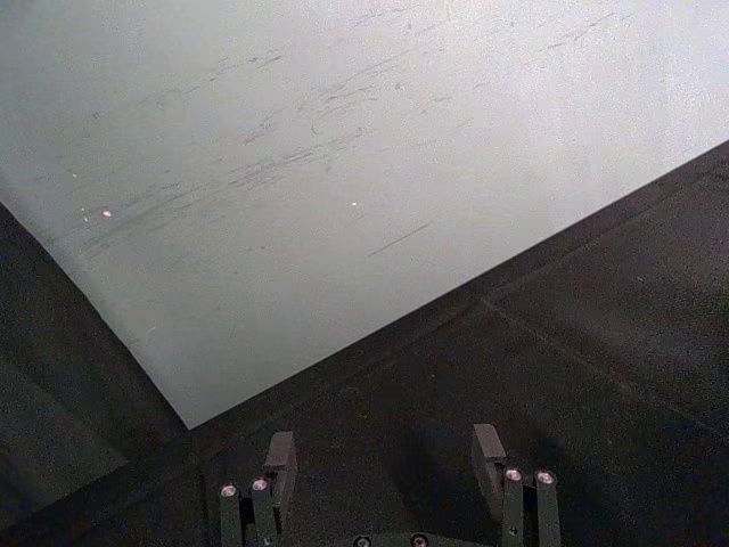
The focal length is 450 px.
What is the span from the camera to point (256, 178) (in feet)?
2.166

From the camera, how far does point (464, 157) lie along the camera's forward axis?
0.761 m

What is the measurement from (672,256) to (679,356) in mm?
117

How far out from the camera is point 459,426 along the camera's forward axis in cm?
31.3

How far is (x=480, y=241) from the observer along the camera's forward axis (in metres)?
0.824

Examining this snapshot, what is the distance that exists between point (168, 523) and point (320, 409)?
13.8 centimetres

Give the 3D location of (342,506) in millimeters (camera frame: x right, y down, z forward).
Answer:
(-16, 156, 290)

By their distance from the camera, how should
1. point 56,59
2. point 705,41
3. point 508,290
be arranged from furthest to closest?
point 705,41
point 56,59
point 508,290

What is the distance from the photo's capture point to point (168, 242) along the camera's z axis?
64.7cm

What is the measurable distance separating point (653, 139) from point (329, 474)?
923mm

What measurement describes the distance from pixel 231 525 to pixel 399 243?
2.141 feet

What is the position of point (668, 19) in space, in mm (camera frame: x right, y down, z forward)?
(553, -452, 815)

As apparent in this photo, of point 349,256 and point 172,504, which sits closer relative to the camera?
point 172,504

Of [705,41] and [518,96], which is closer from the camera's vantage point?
[518,96]

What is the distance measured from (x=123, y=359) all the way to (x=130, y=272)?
0.123 m

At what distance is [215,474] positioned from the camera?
0.357m

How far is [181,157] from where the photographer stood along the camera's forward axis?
0.619 metres

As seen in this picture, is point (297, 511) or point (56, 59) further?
point (56, 59)

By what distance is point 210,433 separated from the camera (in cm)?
40.4

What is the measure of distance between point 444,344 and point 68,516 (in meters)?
0.354

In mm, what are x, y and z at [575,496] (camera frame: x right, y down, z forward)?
(119, 131, 254)

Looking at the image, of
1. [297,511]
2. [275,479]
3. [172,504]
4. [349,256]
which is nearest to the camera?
[275,479]

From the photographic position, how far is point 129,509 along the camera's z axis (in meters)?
0.359
